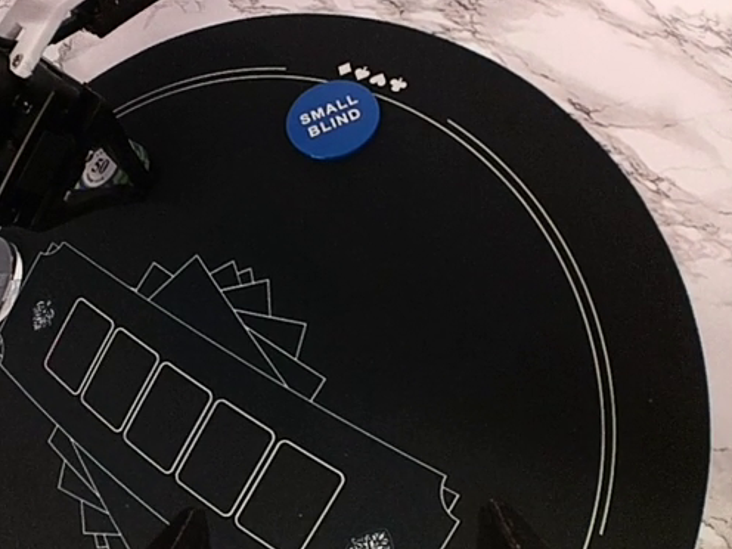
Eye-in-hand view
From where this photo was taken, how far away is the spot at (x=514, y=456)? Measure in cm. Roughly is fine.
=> 19 cm.
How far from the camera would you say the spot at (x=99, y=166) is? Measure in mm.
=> 254 mm.
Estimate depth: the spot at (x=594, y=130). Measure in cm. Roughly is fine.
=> 23 cm.
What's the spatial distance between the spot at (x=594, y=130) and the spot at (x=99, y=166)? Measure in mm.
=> 265 mm.
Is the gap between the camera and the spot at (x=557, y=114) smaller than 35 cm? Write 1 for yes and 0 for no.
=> 1
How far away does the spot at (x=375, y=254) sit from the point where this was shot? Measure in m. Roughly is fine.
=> 0.23 m.
